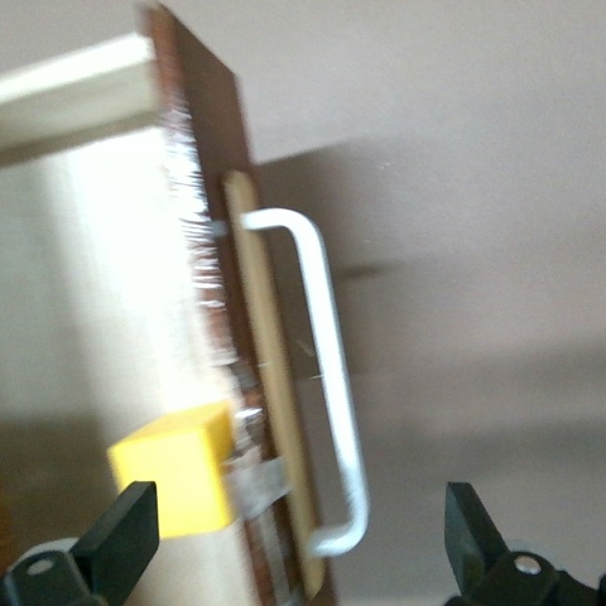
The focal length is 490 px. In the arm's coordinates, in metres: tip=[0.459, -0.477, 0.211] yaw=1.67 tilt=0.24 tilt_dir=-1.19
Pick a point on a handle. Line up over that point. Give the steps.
Handle: pixel (331, 542)
Where the gripper would land: (384, 348)
Gap right in the picture: about -0.007 m
Gap up in the picture: about -0.060 m
Picture right, in the arm's axes = (cos(yaw), sin(yaw)) = (cos(1.67), sin(1.67)) = (-0.099, 0.995)
Picture up, in the arm's axes = (-sin(yaw), cos(yaw)) = (-0.995, -0.099)
Move = gap right * picture right + gap up * picture up = -0.007 * (-0.099, 0.995) + (-0.060) * (-0.995, -0.099) = (0.060, -0.001) m
New position = tip + move = (0.459, -0.477) + (0.060, -0.001) = (0.519, -0.478) m
Distance to move = sqrt(0.060^2 + (-0.001)^2) = 0.060 m
Lined up before moving (within 0.02 m)? 0.060 >= 0.02, so no
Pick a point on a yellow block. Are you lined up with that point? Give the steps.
Yellow block: pixel (179, 451)
Where the gripper would land: (384, 348)
Gap right in the picture: about -0.068 m
Gap up in the picture: about -0.007 m
Picture right, in the arm's axes = (cos(yaw), sin(yaw)) = (cos(1.67), sin(1.67)) = (-0.099, 0.995)
Picture up, in the arm's axes = (-sin(yaw), cos(yaw)) = (-0.995, -0.099)
Move = gap right * picture right + gap up * picture up = -0.068 * (-0.099, 0.995) + (-0.007) * (-0.995, -0.099) = (0.014, -0.067) m
New position = tip + move = (0.459, -0.477) + (0.014, -0.067) = (0.473, -0.544) m
Distance to move = sqrt(0.014^2 + (-0.067)^2) = 0.068 m
Lined up (within 0.02 m)? 0.068 >= 0.02, so no
